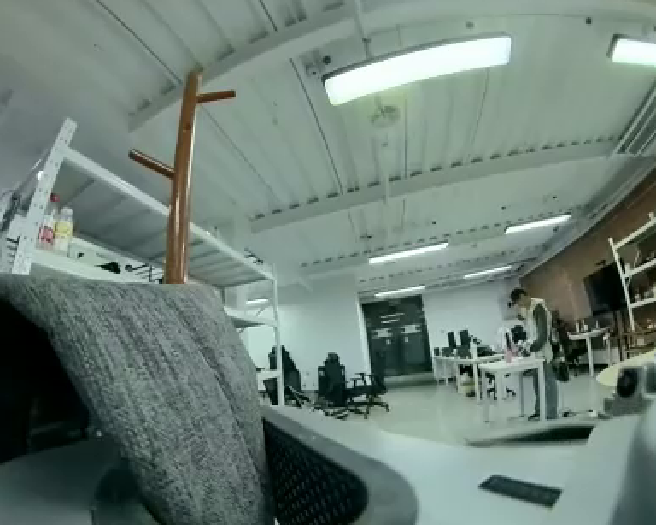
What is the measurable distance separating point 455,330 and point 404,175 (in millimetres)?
5024

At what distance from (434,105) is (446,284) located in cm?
550.0

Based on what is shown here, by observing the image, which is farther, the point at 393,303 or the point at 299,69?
the point at 393,303

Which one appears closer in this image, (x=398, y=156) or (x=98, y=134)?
(x=98, y=134)

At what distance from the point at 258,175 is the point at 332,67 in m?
1.316

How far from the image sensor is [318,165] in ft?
8.745

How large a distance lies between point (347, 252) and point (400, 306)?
2.598m

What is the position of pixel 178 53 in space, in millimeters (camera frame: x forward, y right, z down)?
(1239, -850, -1400)

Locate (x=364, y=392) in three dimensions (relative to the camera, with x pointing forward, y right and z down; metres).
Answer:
(4.924, 0.828, 2.538)

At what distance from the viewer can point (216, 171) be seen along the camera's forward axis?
2.394 meters

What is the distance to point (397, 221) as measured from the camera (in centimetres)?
417.1

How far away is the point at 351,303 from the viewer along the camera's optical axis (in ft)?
19.180

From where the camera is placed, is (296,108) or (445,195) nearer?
(296,108)

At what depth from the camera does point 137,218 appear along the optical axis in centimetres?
104.5

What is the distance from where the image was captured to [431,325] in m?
6.709

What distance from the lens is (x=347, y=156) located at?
262.5 cm

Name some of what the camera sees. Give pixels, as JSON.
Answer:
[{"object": "grey woven strap", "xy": [163, 399]}]

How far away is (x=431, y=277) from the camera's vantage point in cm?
647.5
